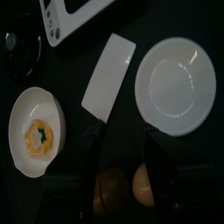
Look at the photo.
how far apart the spot at [199, 167] and the white rectangular card at [109, 74]
In centimetres, please. No need to be exact. Write numbers in words.
nineteen centimetres

Which is closer to where the photo was taken from, the spot at [129, 142] or the spot at [199, 167]?
the spot at [199, 167]

Work out how much farther the spot at [65, 107] lies from the camera than the spot at [136, 41] does. In centimetres, please. No need to be exact. Write numbers in words.
four centimetres

Let me know the depth of the white rectangular card at [109, 74]. In centimetres, please. No need to be exact. Write numbers in words.
twenty-four centimetres

Check whether the distance from the camera to the spot at [115, 74] exceeds 15 centimetres. (Y/N)
Y

